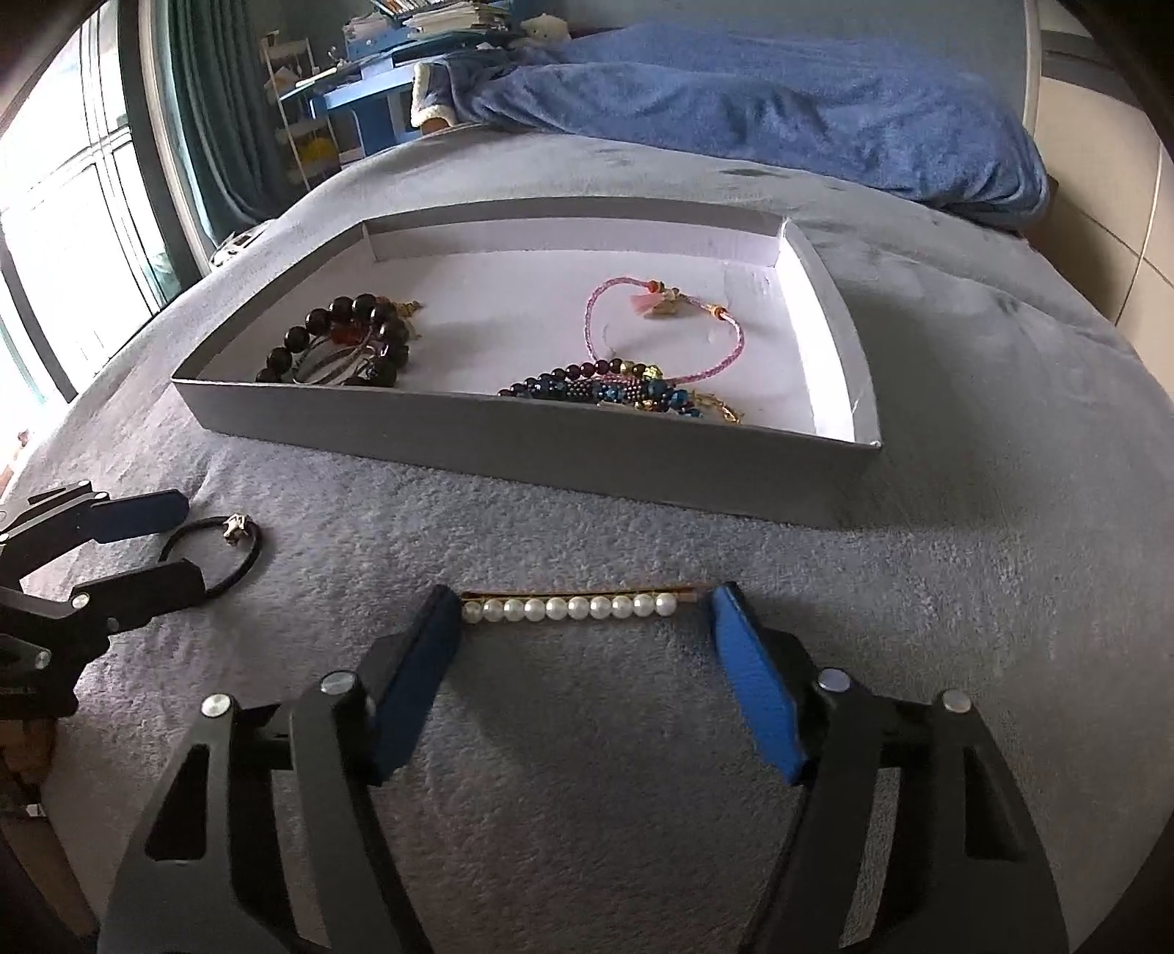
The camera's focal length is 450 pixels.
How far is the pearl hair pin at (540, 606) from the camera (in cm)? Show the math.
True span ≈ 5.6 cm
Edges: (462, 608), (680, 603)
Span in pixels = √((680 - 462)² + (608 - 603)²) = 218 px
Depth = focal length × true span / span in pixels = 450 × 5.6 / 218 = 11.6 cm
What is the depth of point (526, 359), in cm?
18.5
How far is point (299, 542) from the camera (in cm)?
13.0
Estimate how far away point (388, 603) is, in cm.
11.6
